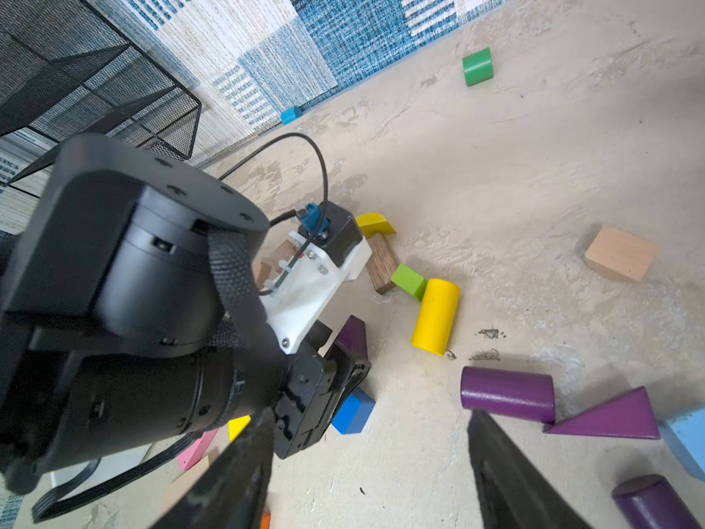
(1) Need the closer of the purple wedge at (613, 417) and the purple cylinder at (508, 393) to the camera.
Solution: purple wedge
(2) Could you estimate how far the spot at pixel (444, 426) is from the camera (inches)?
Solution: 9.5
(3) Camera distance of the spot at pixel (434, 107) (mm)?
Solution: 374
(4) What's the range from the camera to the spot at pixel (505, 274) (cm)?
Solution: 25.7
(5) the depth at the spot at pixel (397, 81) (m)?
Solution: 0.431
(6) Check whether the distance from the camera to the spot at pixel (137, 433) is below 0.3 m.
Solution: Yes.
